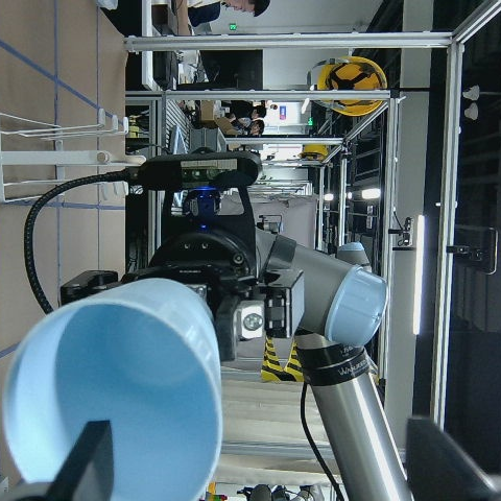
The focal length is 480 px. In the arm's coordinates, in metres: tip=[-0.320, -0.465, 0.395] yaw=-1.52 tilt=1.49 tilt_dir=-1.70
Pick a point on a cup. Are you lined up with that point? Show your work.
Cup: at (112, 385)
Going straight down, the gripper lands at: (17, 414)
Gap right in the picture ~ 0.049 m
Gap up in the picture ~ -0.018 m (measured in the arm's xy plane; from this camera angle, the point appears above the landing spot)
Picture right, in the arm's axes = (cos(yaw), sin(yaw)) = (cos(-1.52), sin(-1.52)) = (0.051, -0.999)
Picture up, in the arm's axes = (-sin(yaw), cos(yaw)) = (0.999, 0.051)
Move = gap right * picture right + gap up * picture up = 0.049 * (0.051, -0.999) + (-0.018) * (0.999, 0.051) = (-0.015, -0.050) m
Goal = tip + move = (-0.320, -0.465) + (-0.015, -0.050) = (-0.335, -0.515) m
Length of the move = sqrt((-0.015)**2 + (-0.050)**2) = 0.052 m
Lined up (within 0.02 m)? 0.052 >= 0.02, so no
